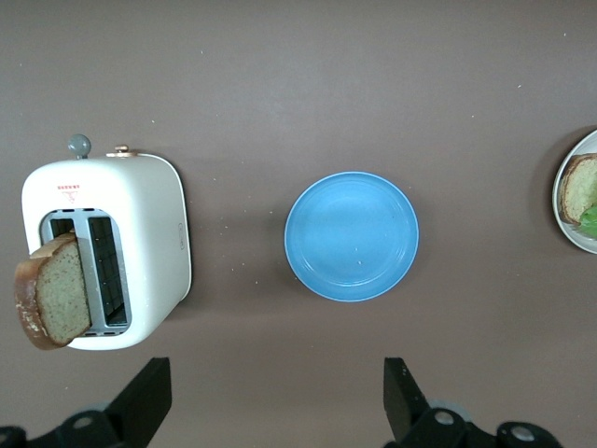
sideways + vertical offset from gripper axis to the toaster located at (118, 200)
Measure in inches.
left by 7.3 inches and up by 2.8 inches

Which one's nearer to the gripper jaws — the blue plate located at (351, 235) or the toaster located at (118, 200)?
the toaster

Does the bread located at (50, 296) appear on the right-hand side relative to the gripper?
no

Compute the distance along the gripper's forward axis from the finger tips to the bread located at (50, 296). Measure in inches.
7.5 inches

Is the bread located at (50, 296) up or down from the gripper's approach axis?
down

